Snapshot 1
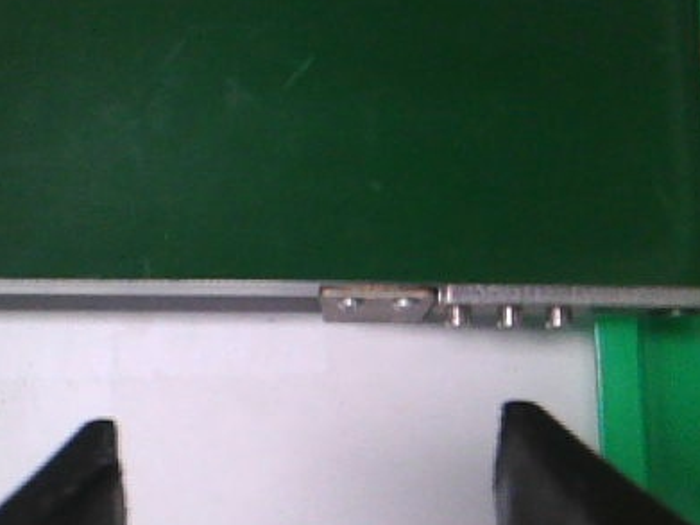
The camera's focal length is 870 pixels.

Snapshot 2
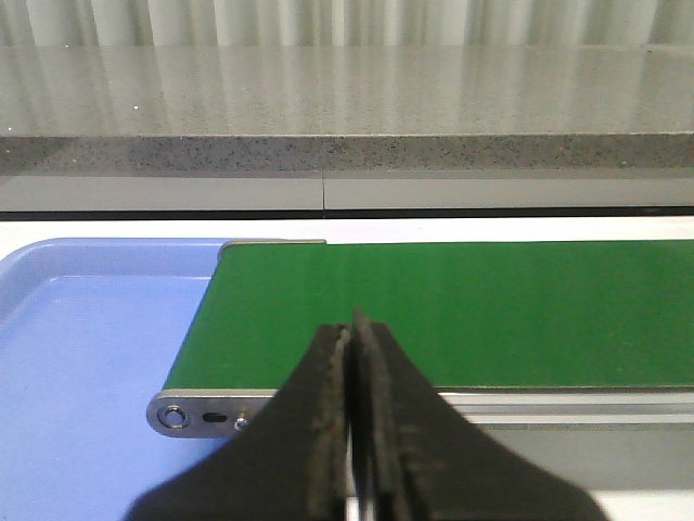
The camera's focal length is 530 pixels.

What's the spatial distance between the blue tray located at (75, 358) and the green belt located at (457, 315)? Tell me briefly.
Somewhere around 0.268 meters.
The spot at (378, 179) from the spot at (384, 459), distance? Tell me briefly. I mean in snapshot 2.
The distance is about 0.506 meters.
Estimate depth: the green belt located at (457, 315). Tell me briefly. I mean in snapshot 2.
Its depth is about 0.310 meters.
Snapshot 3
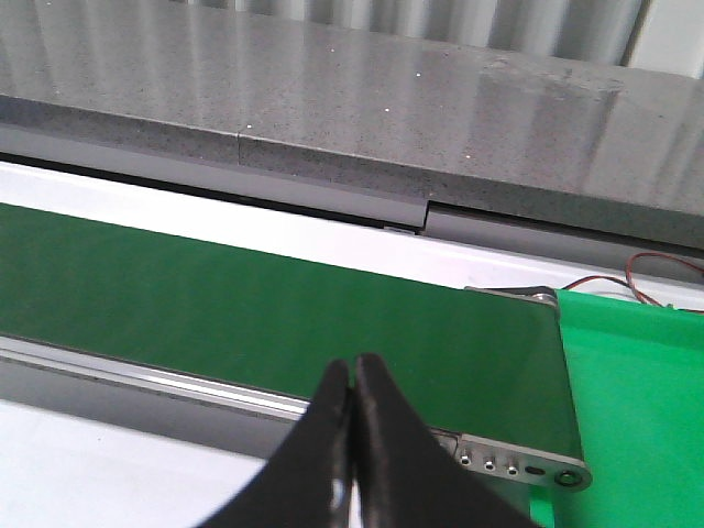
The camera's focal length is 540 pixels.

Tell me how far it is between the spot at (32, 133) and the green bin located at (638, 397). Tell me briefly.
Around 0.669 meters, point to point.
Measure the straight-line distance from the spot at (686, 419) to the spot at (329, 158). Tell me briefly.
roughly 0.388 meters
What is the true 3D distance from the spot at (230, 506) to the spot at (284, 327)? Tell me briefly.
About 0.304 meters.
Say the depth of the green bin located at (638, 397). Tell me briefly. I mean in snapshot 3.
Approximately 0.417 meters.
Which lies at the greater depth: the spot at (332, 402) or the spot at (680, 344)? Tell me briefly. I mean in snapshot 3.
My answer is the spot at (680, 344).
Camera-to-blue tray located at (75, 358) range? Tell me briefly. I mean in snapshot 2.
Approximately 0.381 meters.
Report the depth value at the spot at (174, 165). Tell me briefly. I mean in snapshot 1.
I'd estimate 0.257 meters.
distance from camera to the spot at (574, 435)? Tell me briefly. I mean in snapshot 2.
That's 0.273 meters.
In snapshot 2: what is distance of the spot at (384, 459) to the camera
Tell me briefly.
Depth: 0.065 meters.
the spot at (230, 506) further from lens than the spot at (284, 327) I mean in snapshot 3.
No.
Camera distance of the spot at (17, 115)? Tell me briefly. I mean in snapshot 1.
0.257 meters or so.
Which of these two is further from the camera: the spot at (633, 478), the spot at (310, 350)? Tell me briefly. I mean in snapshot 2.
the spot at (633, 478)
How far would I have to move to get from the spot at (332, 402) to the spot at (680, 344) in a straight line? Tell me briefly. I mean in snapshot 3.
Close to 0.469 meters.
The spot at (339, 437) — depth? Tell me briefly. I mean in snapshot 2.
0.069 meters.
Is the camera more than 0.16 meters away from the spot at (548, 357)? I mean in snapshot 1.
Yes.
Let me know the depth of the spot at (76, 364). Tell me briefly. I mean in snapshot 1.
I'd estimate 0.287 meters.
